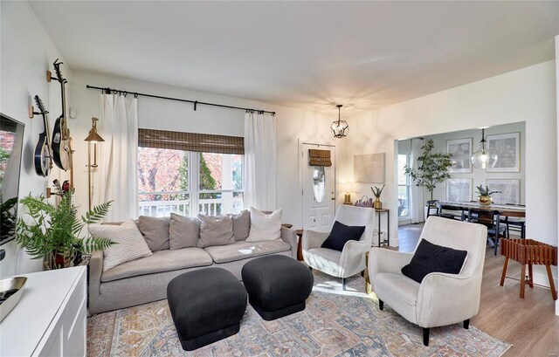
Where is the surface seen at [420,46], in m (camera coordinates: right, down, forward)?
(1.48, -1.38, 2.66)

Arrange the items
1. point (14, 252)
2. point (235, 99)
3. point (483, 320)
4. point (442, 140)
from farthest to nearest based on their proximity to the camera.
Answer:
point (442, 140) > point (235, 99) > point (483, 320) > point (14, 252)

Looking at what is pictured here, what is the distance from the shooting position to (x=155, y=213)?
150 inches

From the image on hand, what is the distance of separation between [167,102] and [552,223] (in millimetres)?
5232

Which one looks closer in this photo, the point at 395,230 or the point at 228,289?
the point at 228,289

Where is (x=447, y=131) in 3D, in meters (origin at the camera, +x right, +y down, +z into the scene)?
(2.61, -0.73, 3.94)

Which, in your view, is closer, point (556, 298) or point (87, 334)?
point (87, 334)

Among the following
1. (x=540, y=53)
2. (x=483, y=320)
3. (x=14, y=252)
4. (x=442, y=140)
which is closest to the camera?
(x=14, y=252)

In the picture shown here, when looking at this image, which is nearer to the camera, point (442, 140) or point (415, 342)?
point (415, 342)

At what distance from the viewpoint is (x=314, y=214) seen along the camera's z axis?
5203mm

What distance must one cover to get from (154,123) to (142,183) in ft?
2.96

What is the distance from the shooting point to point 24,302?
1239mm

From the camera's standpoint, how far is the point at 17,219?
1837mm

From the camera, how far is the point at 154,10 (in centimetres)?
210

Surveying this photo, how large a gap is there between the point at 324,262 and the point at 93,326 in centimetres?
238

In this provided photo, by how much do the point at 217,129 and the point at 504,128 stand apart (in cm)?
626

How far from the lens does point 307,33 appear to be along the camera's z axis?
243 centimetres

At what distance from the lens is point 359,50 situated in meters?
2.73

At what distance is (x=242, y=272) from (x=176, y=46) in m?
2.49

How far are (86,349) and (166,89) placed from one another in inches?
129

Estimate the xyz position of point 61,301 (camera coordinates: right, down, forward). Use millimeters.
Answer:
(-1092, 617, 1271)

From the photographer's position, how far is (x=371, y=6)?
204cm

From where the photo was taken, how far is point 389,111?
15.8ft
